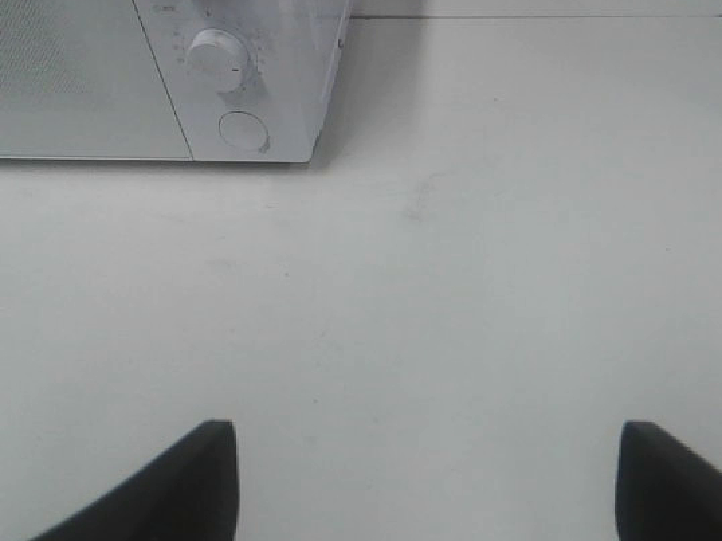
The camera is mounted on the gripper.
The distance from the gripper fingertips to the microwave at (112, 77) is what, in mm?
approx. 449 mm
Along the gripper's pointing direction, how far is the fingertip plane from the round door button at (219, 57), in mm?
approx. 359 mm
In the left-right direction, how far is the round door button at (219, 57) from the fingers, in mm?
left 127 mm
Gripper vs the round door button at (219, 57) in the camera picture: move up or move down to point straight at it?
up
